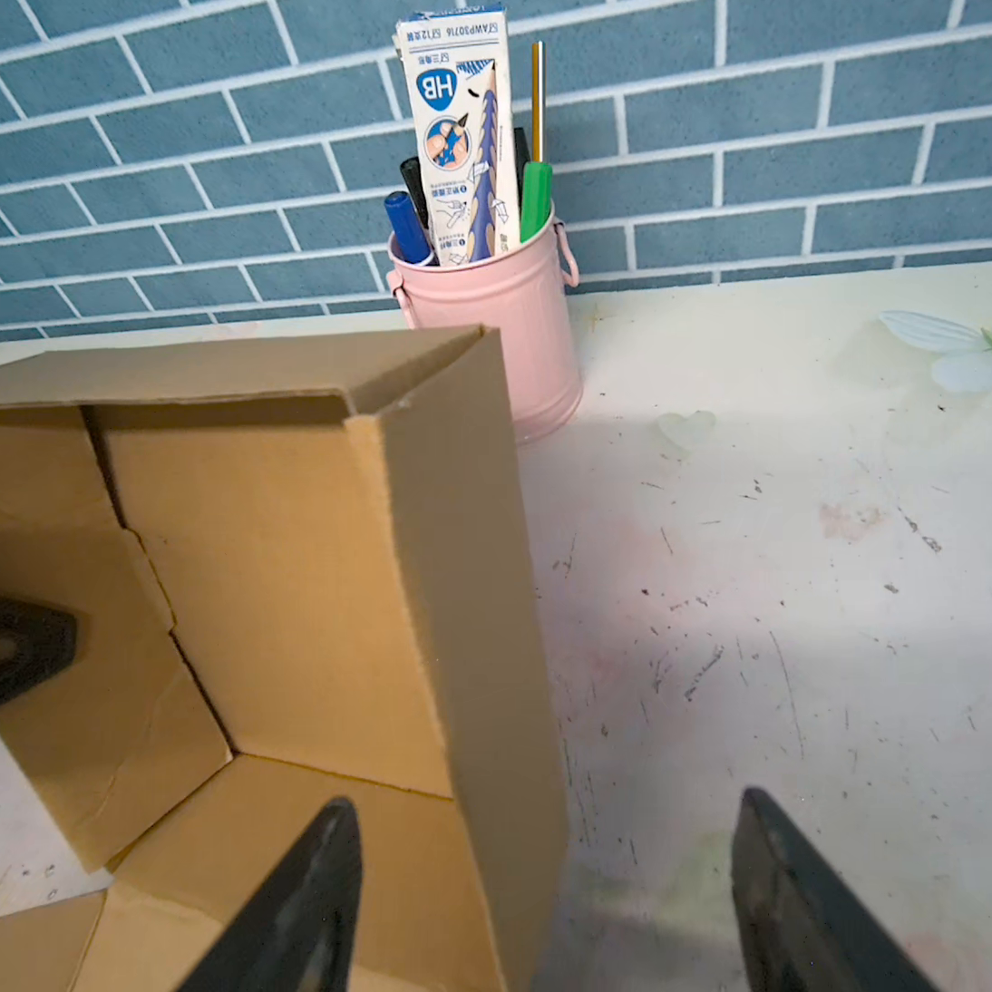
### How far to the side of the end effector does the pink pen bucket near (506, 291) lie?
1.2 cm to the left

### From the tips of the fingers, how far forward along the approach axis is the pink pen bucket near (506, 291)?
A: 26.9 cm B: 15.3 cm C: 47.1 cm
A

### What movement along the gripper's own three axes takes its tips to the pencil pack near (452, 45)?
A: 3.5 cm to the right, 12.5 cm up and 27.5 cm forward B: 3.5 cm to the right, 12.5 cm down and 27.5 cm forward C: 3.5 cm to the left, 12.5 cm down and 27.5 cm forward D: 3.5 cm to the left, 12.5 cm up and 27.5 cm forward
D

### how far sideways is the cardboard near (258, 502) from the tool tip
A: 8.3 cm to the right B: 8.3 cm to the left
B

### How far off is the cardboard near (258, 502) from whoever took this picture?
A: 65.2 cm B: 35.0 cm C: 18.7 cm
C

